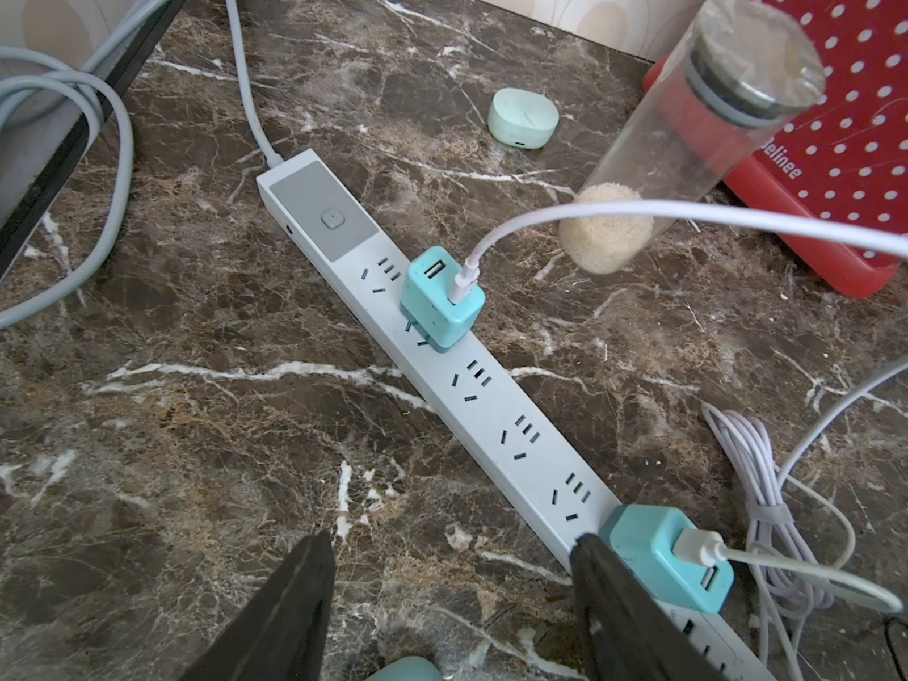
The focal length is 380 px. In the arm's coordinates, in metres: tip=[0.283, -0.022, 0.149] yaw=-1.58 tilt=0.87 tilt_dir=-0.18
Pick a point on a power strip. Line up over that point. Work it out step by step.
Power strip: pixel (527, 457)
Where the gripper would land: (401, 527)
Gap right in the picture ≈ 0.069 m
Gap up in the picture ≈ 0.035 m
Picture right, in the arm's axes = (cos(yaw), sin(yaw)) = (cos(-1.58), sin(-1.58)) = (-0.009, -1.000)
Picture up, in the arm's axes = (-sin(yaw), cos(yaw)) = (1.000, -0.009)
Move = gap right × picture right + gap up × picture up = 0.069 × (-0.009, -1.000) + 0.035 × (1.000, -0.009) = (0.034, -0.069) m
Goal = tip + move = (0.283, -0.022) + (0.034, -0.069) = (0.317, -0.091) m
Length of the move = √(0.034² + (-0.069)²) = 0.077 m
Lined up before the move (within 0.02 m)? 0.077 ≥ 0.02, so no
